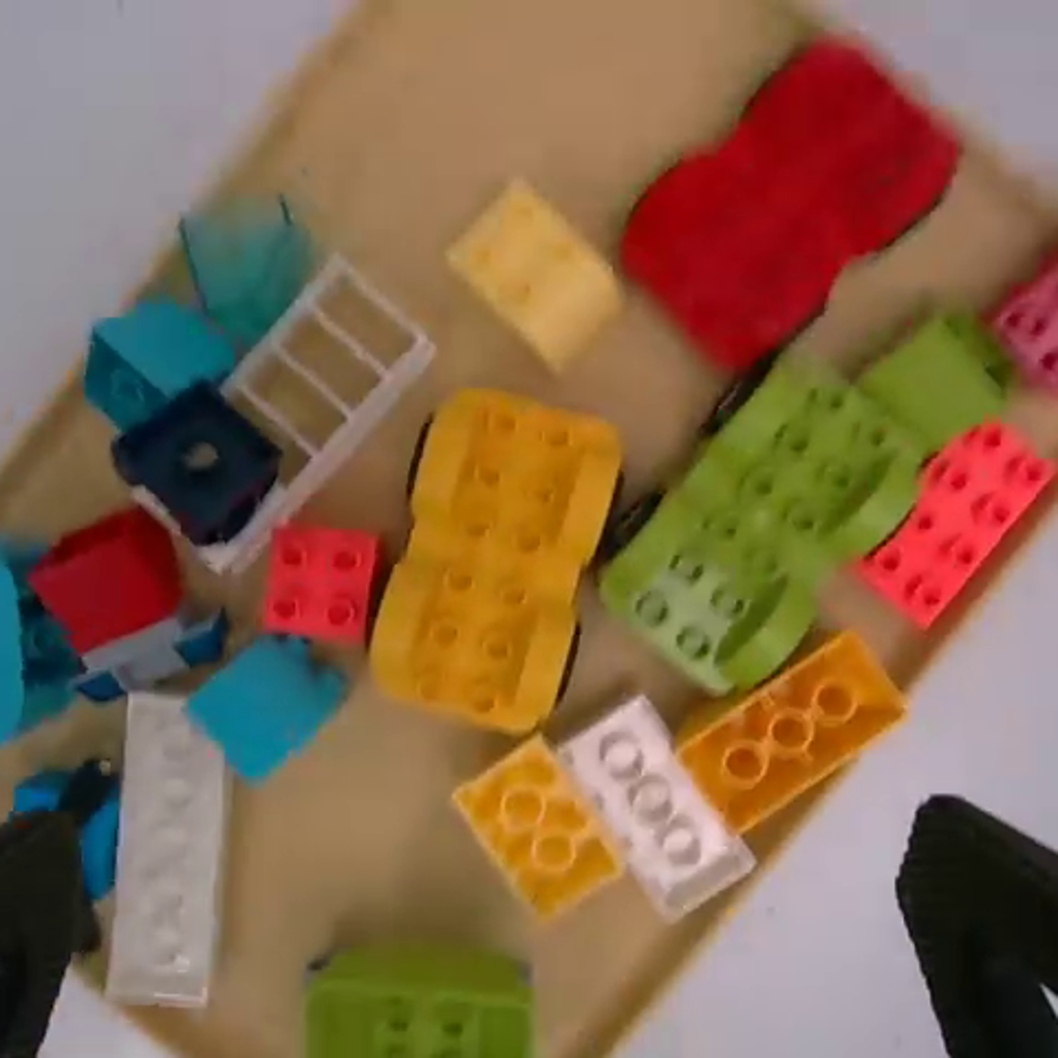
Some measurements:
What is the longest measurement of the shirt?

Not in the image.

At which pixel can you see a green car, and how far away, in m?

column 757, row 516, 0.254 m

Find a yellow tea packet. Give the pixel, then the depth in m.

Not found.

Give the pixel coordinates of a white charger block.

Not in frame.

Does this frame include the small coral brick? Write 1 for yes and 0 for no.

1

